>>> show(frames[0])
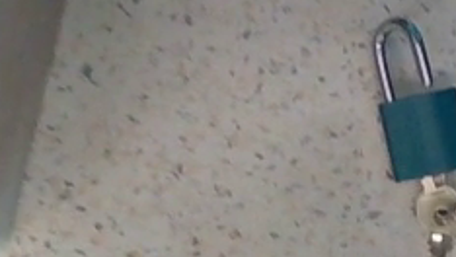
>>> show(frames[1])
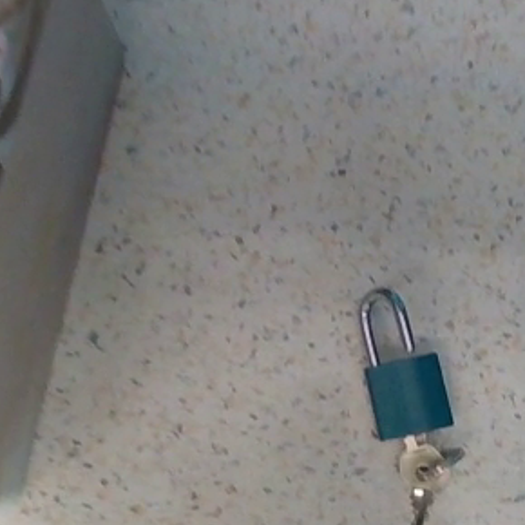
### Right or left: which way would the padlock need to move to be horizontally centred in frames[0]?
left

